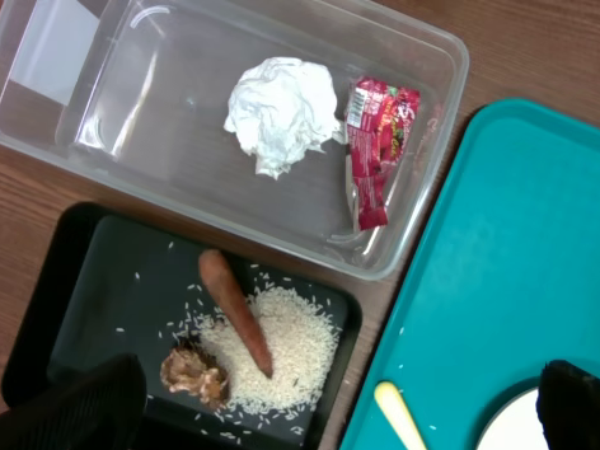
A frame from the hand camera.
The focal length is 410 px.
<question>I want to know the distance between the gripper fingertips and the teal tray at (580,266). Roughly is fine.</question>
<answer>around 38 cm</answer>
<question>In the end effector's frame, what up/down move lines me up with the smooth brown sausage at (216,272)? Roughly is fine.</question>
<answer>12 cm down</answer>
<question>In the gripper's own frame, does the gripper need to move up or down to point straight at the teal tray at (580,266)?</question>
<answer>down</answer>
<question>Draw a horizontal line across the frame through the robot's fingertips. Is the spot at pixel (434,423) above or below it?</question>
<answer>below</answer>
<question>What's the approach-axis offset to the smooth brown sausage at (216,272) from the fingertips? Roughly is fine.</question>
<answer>around 24 cm</answer>
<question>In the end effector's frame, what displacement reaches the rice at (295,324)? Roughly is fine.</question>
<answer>4 cm left, 18 cm down, 24 cm forward</answer>
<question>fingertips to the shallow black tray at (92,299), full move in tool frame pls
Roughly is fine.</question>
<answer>23 cm left, 15 cm down, 24 cm forward</answer>
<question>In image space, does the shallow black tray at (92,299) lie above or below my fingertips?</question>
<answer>above</answer>
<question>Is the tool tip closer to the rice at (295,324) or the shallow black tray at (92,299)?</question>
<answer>the rice</answer>
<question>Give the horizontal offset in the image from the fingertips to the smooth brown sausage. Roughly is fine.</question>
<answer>11 cm left</answer>
